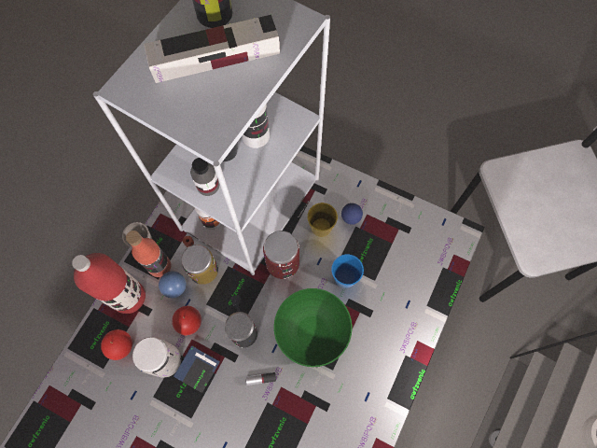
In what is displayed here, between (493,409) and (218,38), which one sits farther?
(493,409)

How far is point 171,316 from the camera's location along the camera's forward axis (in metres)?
1.312

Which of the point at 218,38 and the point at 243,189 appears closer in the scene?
the point at 218,38

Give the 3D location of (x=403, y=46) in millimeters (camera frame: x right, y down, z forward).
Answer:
(521, -883, 2595)

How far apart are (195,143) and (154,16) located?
2.187 metres

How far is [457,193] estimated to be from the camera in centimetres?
231.5

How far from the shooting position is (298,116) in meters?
1.147

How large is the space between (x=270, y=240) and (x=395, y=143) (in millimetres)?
1346

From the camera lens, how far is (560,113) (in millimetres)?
2456

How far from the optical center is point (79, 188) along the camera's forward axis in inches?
91.90

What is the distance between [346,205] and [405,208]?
6.68 inches

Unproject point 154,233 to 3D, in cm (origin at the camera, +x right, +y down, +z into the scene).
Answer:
(-38.3, 2.6, 138.9)

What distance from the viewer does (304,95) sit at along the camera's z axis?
249.8 cm

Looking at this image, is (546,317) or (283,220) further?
(546,317)

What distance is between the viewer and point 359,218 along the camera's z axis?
4.458 feet

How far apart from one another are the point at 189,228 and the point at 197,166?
41.1cm

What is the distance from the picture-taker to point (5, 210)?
90.48 inches
